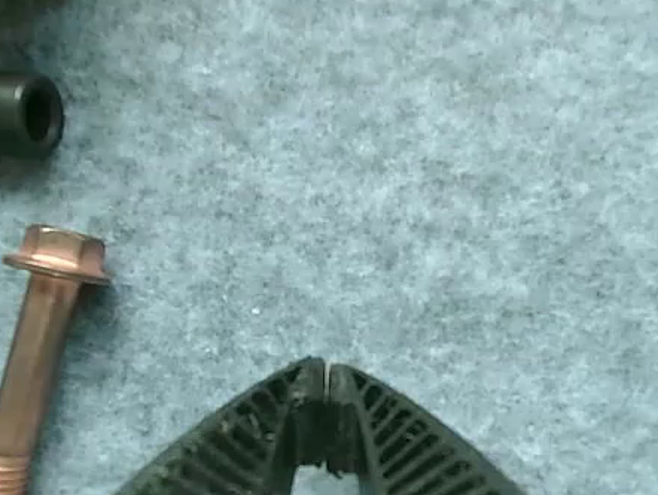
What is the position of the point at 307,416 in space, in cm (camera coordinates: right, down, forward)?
(-0.4, 2.8, 11.4)

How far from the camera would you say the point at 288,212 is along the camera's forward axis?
0.484ft

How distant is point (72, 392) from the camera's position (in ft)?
0.480

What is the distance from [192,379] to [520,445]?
0.226ft

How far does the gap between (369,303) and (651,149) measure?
0.068m

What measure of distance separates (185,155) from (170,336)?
4.0cm

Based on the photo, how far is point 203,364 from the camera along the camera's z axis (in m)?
0.144

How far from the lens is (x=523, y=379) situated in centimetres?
13.5

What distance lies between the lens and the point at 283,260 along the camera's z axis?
0.478 ft

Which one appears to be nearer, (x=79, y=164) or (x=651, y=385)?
(x=651, y=385)

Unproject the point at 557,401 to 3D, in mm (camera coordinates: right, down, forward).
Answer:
(46, 31, 134)

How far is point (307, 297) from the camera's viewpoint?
0.471 feet

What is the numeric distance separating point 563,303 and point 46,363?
0.105 metres

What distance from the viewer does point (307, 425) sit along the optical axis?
11.4 centimetres

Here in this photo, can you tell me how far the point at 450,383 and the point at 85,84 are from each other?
10.6 centimetres

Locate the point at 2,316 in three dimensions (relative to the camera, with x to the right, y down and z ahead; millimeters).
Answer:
(-70, 15, 151)

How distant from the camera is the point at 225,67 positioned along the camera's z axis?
155 millimetres

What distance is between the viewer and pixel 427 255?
0.142 m
